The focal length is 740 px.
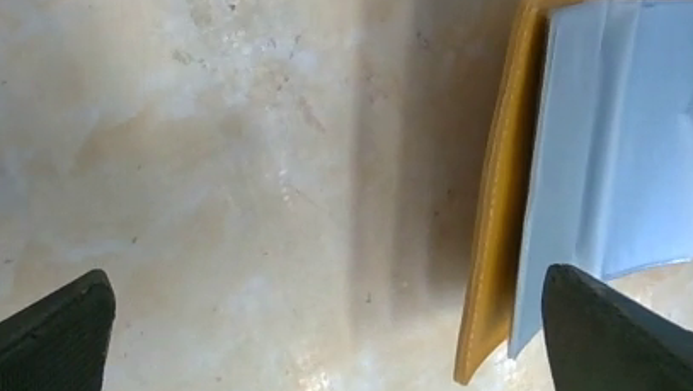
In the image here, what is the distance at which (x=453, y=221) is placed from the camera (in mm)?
227

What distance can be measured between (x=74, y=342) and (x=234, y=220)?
0.067 m

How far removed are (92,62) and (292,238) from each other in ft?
0.228

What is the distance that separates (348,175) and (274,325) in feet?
0.150

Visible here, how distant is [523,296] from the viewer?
20.1 cm

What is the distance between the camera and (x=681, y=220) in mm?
266

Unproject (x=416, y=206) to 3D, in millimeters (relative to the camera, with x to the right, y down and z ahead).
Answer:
(20, 3, 216)

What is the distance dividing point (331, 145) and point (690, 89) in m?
0.136

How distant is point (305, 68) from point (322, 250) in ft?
0.167

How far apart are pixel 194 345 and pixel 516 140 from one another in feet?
0.320

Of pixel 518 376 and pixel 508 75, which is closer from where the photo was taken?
pixel 508 75

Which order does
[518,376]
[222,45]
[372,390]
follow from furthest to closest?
1. [518,376]
2. [372,390]
3. [222,45]

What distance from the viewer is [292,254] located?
0.648 feet

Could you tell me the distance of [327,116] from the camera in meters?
0.191

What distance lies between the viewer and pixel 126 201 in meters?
0.169

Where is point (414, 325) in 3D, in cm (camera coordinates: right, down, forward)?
(2.1, 4.1, 23.1)

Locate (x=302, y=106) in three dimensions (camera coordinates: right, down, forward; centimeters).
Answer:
(-1.1, -2.3, 18.6)

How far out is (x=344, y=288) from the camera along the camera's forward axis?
0.211 meters

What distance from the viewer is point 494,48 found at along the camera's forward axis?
0.706 ft

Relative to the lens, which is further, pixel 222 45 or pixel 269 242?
pixel 269 242

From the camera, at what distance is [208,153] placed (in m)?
0.176

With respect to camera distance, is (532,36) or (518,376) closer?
(532,36)

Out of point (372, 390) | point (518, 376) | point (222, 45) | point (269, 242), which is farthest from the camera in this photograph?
point (518, 376)
